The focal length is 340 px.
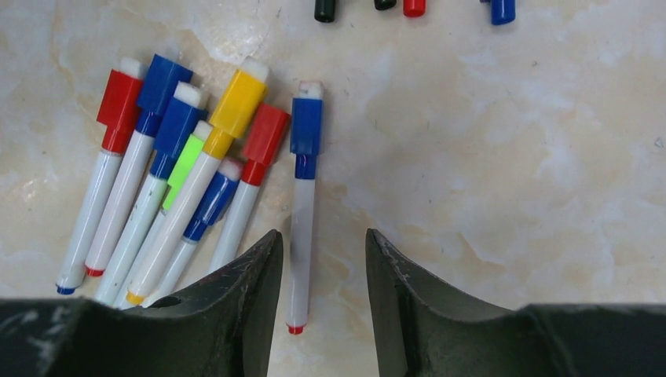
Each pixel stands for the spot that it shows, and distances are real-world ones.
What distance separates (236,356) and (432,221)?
0.347 feet

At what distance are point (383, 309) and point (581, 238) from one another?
0.367 feet

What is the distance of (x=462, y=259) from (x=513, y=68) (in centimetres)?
8.6

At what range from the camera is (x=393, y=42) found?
144mm

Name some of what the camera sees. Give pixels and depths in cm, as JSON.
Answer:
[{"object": "markers", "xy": [126, 206], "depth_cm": 15.0}, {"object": "lone pen barrel", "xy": [301, 228], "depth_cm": 15.2}]

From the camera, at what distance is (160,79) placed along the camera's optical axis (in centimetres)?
13.8

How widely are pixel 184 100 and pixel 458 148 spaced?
0.384 ft

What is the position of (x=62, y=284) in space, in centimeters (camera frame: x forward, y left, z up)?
(15.3, 12.3, -4.3)

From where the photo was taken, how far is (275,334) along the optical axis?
0.532 feet

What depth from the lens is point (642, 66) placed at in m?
0.141

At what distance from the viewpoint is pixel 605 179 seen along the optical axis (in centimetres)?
14.7

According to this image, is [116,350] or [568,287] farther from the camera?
[568,287]

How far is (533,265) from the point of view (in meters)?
0.153

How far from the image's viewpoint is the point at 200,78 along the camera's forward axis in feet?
0.488

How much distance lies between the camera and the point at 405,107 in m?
0.147

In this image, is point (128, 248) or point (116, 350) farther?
point (128, 248)

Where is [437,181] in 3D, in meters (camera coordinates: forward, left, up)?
(0.150, -0.046, 0.004)
